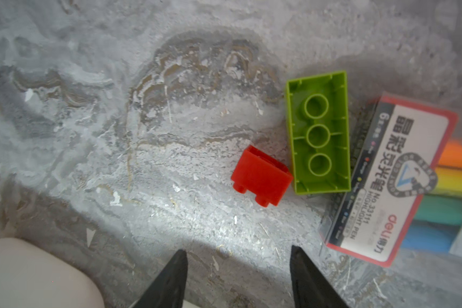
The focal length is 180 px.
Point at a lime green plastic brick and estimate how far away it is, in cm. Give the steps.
Pixel: (316, 94)
Edge pixels: (315, 75), (320, 192)
Size in pixels = √((320 - 315)² + (192 - 75)²) = 117 px
Actual size ≈ 6.4 cm
Distance from the camera = focal length × actual size / size in pixels = 180 × 6.4 / 117 = 9.8 cm
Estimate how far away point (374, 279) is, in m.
0.132
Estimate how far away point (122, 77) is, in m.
0.144
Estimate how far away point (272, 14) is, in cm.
11.9
